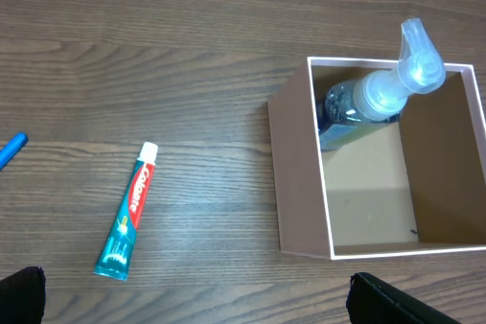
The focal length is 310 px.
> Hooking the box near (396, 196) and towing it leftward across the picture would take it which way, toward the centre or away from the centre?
Toward the centre
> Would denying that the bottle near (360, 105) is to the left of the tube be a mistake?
No
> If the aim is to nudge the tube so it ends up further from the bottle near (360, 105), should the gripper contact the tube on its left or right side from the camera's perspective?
Right
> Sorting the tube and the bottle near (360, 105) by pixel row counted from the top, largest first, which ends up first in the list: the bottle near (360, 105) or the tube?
The tube
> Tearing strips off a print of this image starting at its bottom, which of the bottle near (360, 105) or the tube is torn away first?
The tube
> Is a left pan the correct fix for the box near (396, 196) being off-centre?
No
